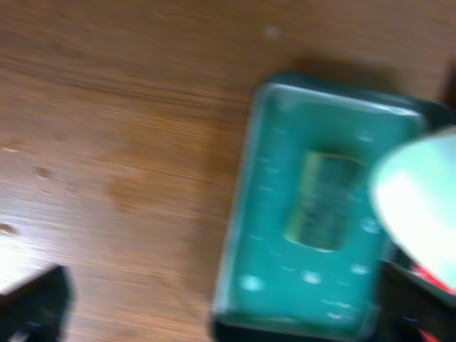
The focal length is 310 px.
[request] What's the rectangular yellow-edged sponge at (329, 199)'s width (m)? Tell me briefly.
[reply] 0.046 m wide.
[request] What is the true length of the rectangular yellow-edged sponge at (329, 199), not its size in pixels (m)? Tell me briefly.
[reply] 0.094 m, roughly.
